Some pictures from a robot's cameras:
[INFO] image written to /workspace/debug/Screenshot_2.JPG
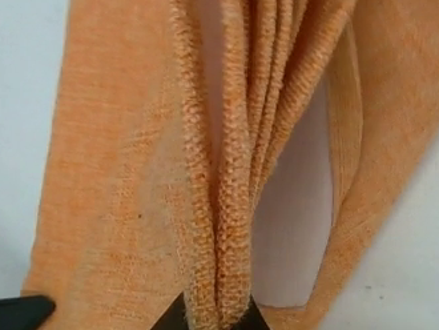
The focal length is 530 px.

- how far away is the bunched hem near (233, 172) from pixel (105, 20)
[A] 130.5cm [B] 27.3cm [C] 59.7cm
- B
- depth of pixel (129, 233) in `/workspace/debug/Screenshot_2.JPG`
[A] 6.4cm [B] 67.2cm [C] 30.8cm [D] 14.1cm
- C
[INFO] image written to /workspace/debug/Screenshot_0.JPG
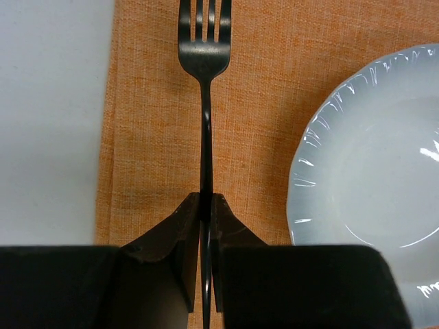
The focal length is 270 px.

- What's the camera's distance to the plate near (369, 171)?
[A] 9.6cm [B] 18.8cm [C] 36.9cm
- B
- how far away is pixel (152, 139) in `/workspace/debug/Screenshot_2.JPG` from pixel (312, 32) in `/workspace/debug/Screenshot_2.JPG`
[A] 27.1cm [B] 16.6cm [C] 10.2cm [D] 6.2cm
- B
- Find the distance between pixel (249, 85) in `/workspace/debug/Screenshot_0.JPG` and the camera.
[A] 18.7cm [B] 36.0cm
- A
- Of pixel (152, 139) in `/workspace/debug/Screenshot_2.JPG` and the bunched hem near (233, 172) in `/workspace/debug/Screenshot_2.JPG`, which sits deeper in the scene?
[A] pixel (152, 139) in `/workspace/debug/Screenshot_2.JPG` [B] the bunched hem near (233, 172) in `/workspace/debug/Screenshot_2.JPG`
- A
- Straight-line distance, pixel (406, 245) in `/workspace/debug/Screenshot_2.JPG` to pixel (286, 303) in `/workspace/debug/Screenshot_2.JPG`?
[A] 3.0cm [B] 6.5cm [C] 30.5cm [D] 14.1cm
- B
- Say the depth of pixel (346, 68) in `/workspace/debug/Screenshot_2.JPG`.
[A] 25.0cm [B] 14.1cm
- A
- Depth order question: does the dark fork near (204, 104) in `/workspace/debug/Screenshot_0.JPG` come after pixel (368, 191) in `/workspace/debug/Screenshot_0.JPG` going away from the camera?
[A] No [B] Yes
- A
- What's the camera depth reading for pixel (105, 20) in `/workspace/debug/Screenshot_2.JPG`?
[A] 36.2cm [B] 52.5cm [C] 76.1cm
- A
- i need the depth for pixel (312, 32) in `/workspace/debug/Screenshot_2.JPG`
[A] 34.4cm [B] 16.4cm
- B
